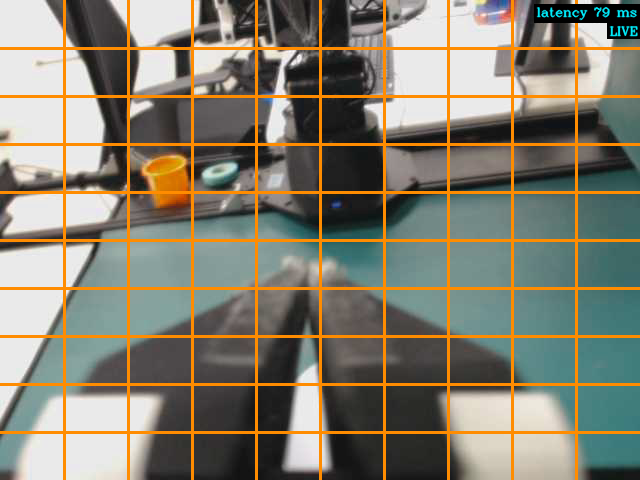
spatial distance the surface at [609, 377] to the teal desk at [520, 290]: 5.2 inches
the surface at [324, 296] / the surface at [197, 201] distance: 30.4 inches
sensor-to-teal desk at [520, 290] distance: 24.7 inches
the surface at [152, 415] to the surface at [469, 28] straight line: 59.0 inches
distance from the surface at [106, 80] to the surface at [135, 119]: 29.1 inches
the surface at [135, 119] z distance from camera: 62.4 inches
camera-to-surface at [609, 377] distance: 20.3 inches
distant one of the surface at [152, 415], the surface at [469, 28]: the surface at [469, 28]
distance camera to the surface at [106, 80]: 34.3 inches
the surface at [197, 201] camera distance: 34.5 inches
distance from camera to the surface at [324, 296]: 4.9 inches
